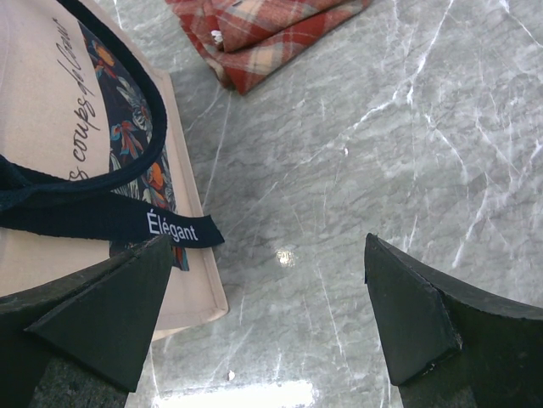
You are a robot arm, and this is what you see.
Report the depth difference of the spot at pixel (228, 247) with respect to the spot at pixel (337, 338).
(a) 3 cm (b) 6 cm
b
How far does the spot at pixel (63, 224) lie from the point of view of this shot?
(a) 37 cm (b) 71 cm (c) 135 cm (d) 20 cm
d
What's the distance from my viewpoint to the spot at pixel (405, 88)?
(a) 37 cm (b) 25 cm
a
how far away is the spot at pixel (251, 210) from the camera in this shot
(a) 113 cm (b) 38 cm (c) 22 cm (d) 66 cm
b
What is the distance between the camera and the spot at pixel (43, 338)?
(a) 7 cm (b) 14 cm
a
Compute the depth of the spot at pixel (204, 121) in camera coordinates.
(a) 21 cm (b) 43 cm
b
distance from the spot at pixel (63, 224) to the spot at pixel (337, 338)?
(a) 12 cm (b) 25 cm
b
